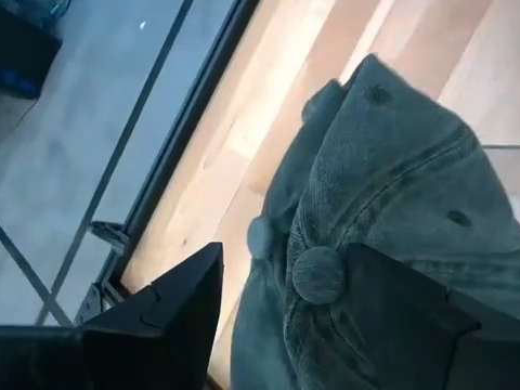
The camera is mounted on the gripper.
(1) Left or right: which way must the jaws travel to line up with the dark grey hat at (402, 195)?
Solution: Right
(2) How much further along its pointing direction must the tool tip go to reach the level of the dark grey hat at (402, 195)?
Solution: 1.4 centimeters
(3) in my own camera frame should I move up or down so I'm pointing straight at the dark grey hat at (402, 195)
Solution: Up
